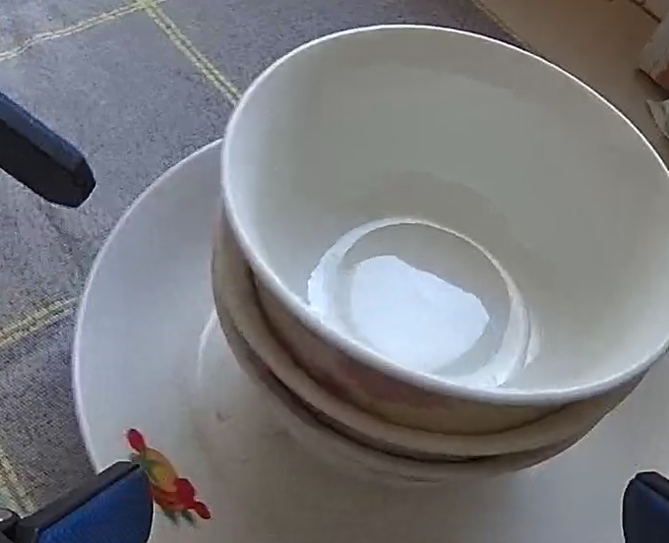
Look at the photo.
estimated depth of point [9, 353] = 229 mm
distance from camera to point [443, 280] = 185 mm
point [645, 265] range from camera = 160 mm
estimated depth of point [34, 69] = 307 mm
